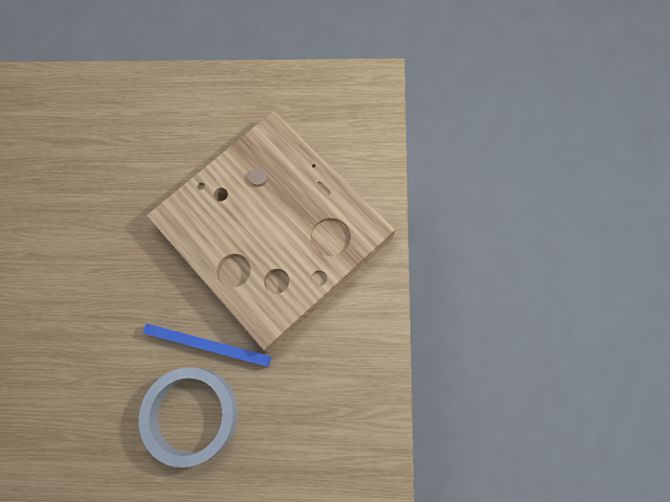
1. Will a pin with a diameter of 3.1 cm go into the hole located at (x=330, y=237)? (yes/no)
Yes.
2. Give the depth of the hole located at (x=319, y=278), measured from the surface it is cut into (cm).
0.7 cm.
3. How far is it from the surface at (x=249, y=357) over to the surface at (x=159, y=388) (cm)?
9.7 cm.
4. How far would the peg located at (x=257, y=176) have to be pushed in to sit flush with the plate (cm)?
0.7 cm.
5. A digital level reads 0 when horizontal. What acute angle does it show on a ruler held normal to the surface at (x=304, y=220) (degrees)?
90°.
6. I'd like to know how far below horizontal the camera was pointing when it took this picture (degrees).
75°.
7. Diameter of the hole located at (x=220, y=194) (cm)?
1.7 cm.
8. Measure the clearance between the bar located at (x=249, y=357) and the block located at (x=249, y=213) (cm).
0.4 cm.
